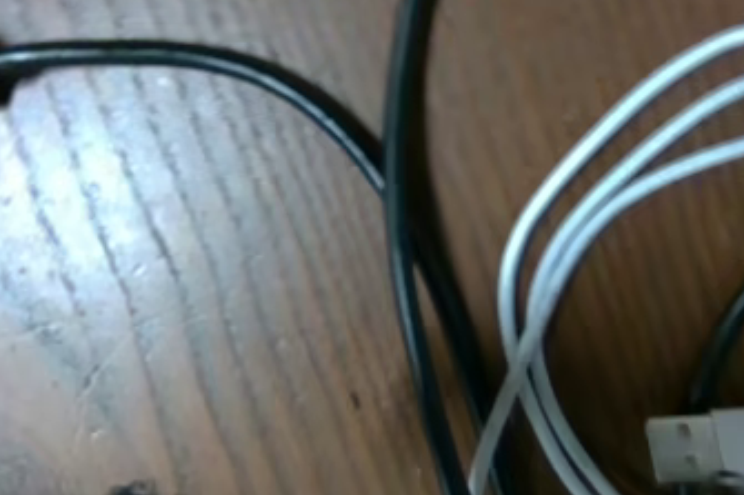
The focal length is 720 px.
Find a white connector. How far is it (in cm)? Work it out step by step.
Pixel: (731, 442)
Endpoints: (724, 409), (724, 473)
Size in the image = 473 - 409 = 64 px
Actual size ≈ 1.2 cm
Depth = focal length · actual size / size in the image = 720 · 1.2 / 64 = 13.5 cm
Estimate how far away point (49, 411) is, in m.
0.15
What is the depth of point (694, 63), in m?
0.13
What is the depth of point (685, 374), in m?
0.14
